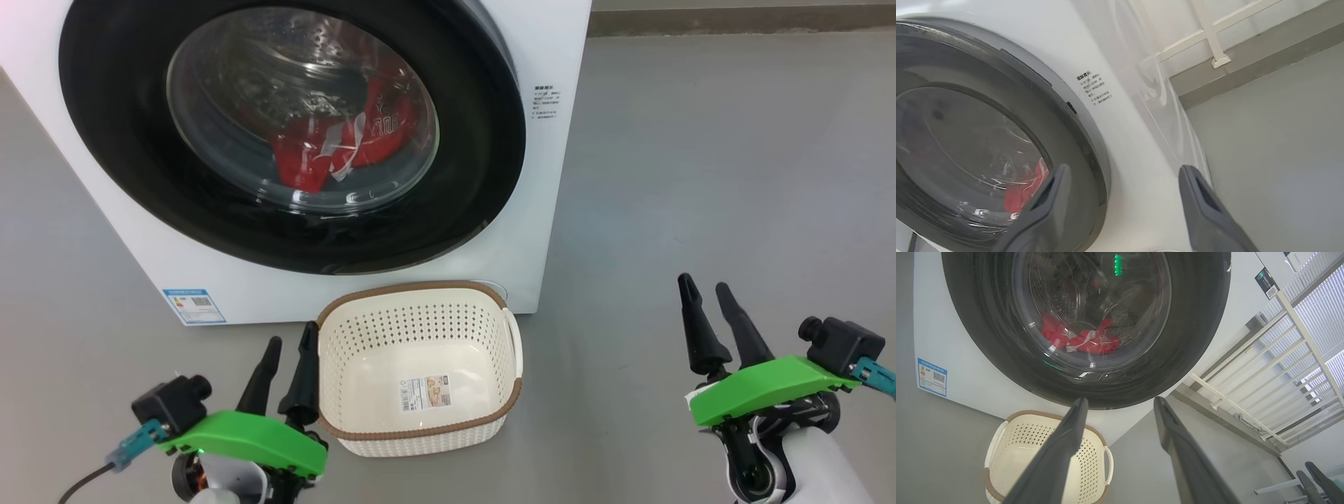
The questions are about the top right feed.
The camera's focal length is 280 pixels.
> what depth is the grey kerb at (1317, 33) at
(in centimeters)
Seen from the camera, the grey kerb at (1317, 33) lies at a depth of 104.6 centimeters.
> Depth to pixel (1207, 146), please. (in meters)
The distance from the camera to pixel (1207, 146) is 0.963 meters.
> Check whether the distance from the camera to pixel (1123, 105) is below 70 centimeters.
yes
